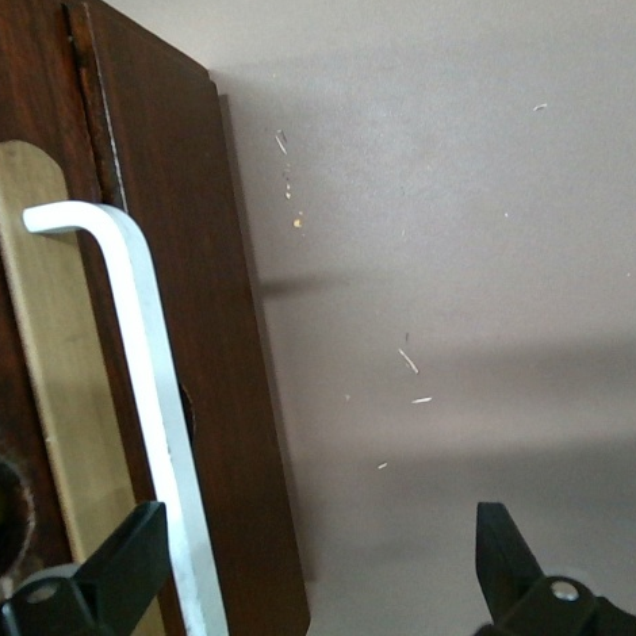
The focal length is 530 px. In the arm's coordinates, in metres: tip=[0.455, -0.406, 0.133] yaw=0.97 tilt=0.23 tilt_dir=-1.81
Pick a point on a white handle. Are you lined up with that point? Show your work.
White handle: at (125, 249)
Going straight down, the gripper lands at: (391, 384)
Gap right in the picture ≈ -0.053 m
Gap up in the picture ≈ 0.084 m
Picture right, in the arm's axes = (cos(yaw), sin(yaw)) = (cos(0.97), sin(0.97)) = (0.565, 0.825)
Picture up, in the arm's axes = (-sin(yaw), cos(yaw)) = (-0.825, 0.565)
Move = gap right × picture right + gap up × picture up = -0.053 × (0.565, 0.825) + 0.084 × (-0.825, 0.565) = (-0.099, 0.004) m
Goal = tip + move = (0.455, -0.406) + (-0.099, 0.004) = (0.356, -0.402) m
Length of the move = √((-0.099)² + 0.004²) = 0.099 m
Lined up (within 0.02 m)? 0.099 ≥ 0.02, so no
